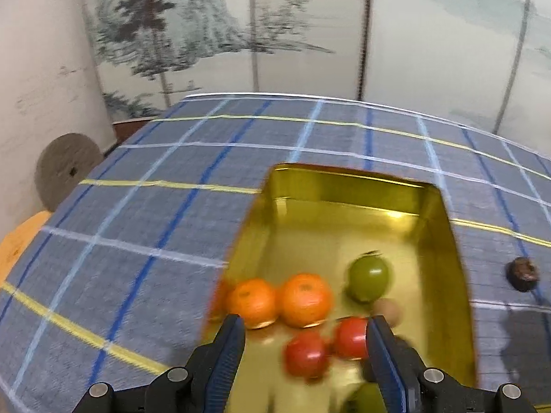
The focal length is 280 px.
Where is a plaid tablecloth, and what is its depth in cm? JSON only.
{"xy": [130, 231], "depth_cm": 27.9}
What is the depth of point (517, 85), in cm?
59.1
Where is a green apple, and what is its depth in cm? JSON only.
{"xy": [369, 279], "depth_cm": 20.7}
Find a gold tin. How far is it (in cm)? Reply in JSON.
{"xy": [448, 231], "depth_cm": 22.5}
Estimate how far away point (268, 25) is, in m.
0.805
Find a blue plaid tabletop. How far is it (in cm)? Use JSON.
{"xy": [144, 213], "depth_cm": 29.9}
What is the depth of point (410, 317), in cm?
21.6
